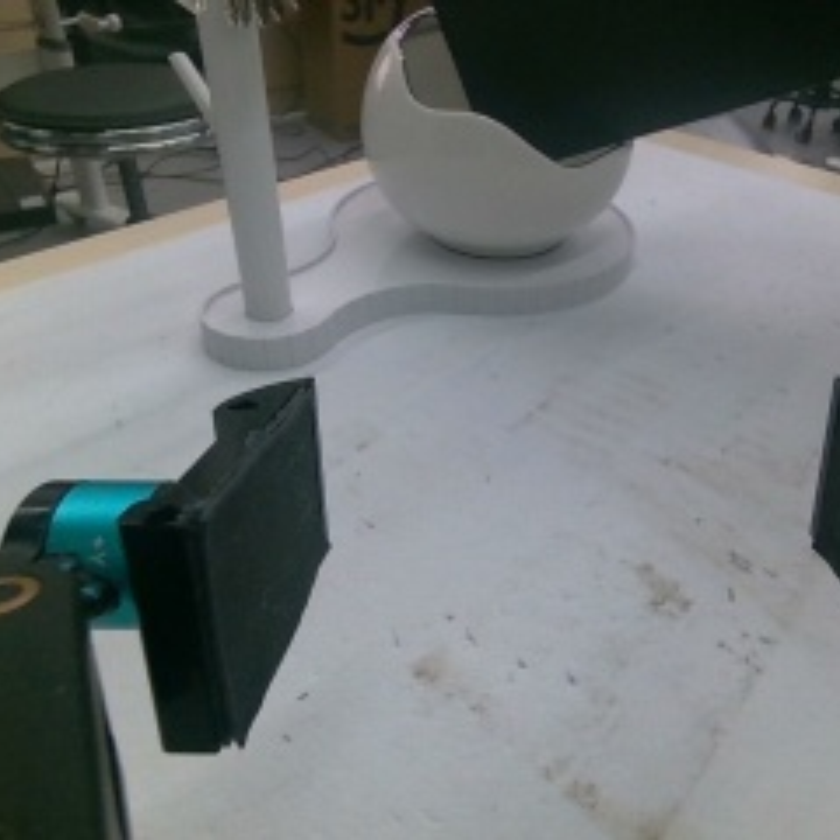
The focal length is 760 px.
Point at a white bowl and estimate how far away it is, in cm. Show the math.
Location: (474, 187)
Opposite edges: (367, 81), (581, 226)
Apparent size = √((581 - 367)² + (226 - 81)²) = 258 px
Real size ≈ 11.9 cm
Distance from the camera = focal length × real size / apparent size = 760 × 11.9 / 258 = 35.1 cm
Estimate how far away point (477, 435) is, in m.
0.29
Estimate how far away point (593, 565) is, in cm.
24.2
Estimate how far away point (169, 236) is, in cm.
42.3
